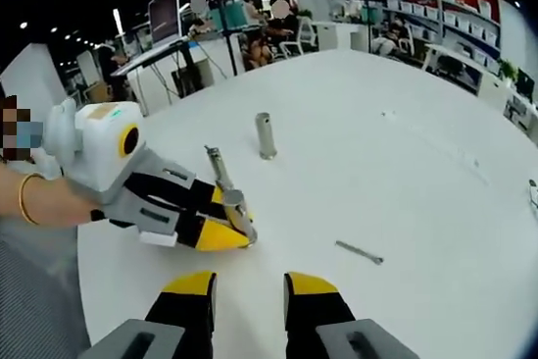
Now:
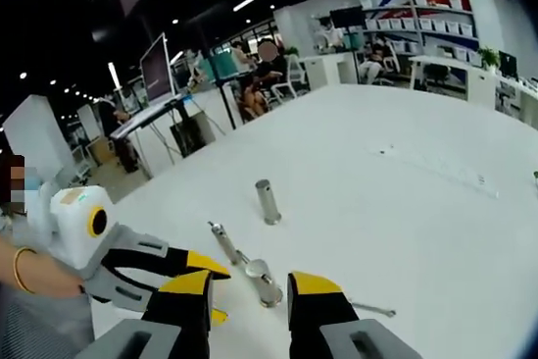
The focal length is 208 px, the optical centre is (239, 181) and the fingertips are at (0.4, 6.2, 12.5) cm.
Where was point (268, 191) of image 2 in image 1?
[267, 124]
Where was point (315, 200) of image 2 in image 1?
[312, 144]
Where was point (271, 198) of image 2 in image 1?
[269, 132]
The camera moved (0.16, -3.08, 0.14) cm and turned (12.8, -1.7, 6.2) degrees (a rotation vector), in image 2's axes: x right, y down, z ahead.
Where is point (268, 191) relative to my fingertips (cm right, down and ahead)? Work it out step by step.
Same point in image 1: (267, 124)
Lens distortion: too large to triangulate
Depth by eye ≈ 25.9 cm
Right of the camera = (x - centre x) × depth / focal length = (268 - 239) × 25.9 / 208 = 3.6 cm
Down from the camera = (y - centre y) × depth / focal length = (191 - 181) × 25.9 / 208 = 1.2 cm
Offset = (right, down, depth) - fingertips = (3.6, 1.2, 25.9) - (0.4, 6.2, 12.5) = (3.2, -5.0, 13.4) cm
Is that point where the fingertips would close? no
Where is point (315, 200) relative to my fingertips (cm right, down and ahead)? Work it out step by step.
Same point in image 1: (312, 144)
Lens distortion: too large to triangulate
Depth by eye ≈ 29.8 cm
Right of the camera ≈ 11.3 cm
Down from the camera ≈ 2.9 cm
Offset = (right, down, depth) - fingertips = (11.3, 2.9, 29.8) - (0.4, 6.2, 12.5) = (10.9, -3.3, 17.3) cm
Is that point where the fingertips would close? no
